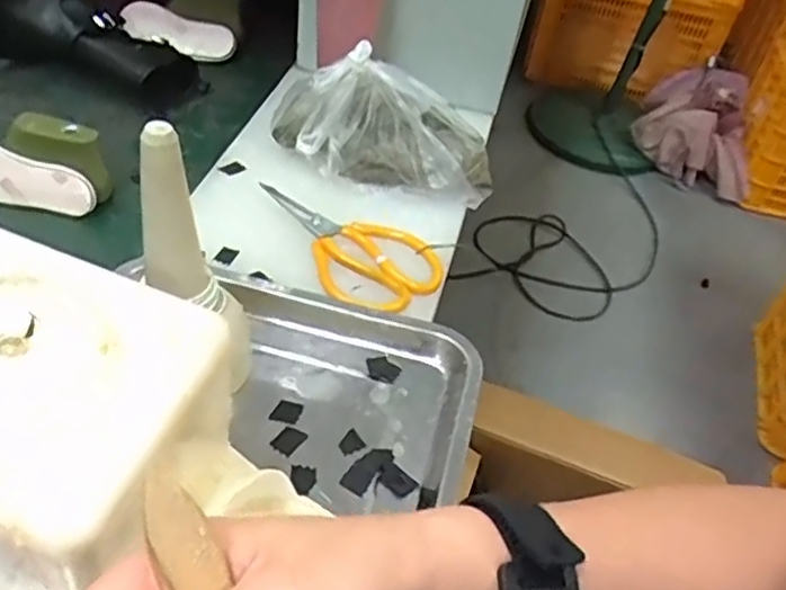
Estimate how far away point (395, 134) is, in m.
0.66
